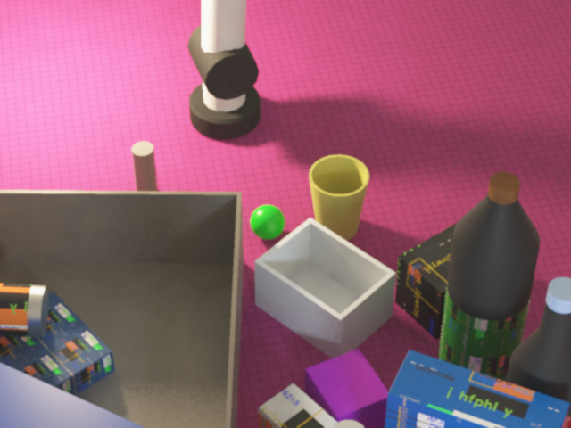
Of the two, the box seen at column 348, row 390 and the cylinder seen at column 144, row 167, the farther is the cylinder.
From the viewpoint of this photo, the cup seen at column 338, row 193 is 5.8 feet away.
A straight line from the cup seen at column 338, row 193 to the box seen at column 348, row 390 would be 1.1 feet long.
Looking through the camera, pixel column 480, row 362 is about 5.0 feet away.
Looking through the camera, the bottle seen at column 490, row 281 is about 4.7 feet away.
